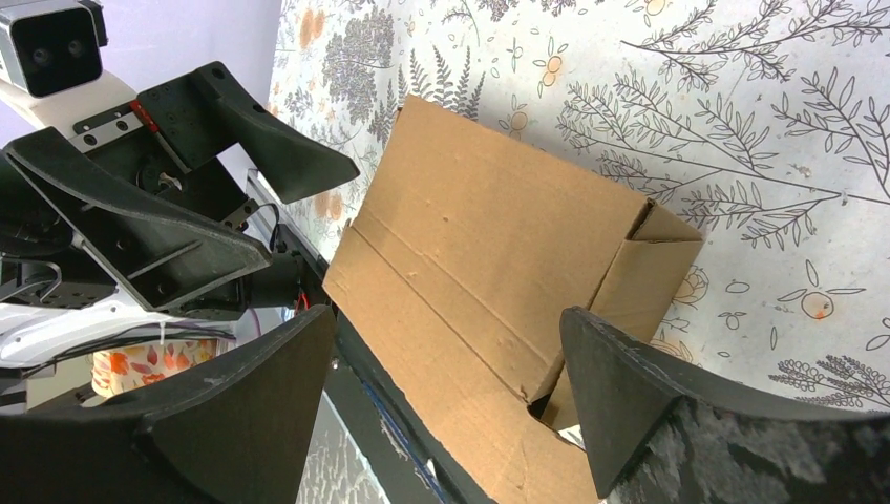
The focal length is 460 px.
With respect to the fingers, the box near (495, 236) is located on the right.
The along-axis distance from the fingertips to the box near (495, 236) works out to 6cm.
